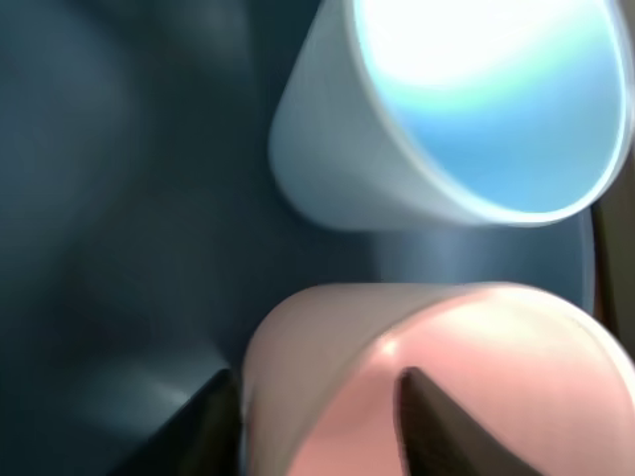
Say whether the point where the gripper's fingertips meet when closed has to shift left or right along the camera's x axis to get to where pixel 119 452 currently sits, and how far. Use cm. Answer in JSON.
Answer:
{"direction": "left", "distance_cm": 5.6}

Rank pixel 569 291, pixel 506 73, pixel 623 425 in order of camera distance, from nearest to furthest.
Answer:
pixel 623 425
pixel 506 73
pixel 569 291

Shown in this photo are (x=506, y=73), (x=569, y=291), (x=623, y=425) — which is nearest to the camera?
(x=623, y=425)

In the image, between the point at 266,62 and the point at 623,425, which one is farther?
the point at 266,62

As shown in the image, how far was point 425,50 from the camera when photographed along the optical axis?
134mm

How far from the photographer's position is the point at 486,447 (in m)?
0.06

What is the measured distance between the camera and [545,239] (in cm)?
15.2

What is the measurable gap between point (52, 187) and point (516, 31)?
0.447 ft

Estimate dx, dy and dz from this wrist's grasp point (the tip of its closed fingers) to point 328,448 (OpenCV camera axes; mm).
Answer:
(4, 35, 45)

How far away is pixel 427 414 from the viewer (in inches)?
2.79

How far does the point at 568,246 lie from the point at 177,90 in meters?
0.14

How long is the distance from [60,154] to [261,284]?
7.3 cm

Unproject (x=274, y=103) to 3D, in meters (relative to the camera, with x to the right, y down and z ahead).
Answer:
(-0.016, -0.049, 0.156)

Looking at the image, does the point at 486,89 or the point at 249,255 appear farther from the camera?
the point at 249,255

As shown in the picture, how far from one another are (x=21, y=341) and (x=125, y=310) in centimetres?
2.7

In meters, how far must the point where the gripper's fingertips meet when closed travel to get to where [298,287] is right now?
0.06

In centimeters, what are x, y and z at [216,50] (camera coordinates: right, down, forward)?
(-3.5, -6.6, 15.0)

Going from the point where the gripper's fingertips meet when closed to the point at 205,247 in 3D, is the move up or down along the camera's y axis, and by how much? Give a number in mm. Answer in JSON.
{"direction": "up", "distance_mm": 30}

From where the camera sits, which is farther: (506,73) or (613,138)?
(506,73)

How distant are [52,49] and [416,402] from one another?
0.14 meters

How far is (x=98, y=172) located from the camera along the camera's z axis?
13.1 cm

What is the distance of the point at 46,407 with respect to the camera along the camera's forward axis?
4.60 inches

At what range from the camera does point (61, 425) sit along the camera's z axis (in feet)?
0.39

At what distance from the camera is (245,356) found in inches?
5.52

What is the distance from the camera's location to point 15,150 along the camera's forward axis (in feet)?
0.40

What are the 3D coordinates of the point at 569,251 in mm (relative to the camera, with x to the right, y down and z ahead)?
(87, 5, 146)
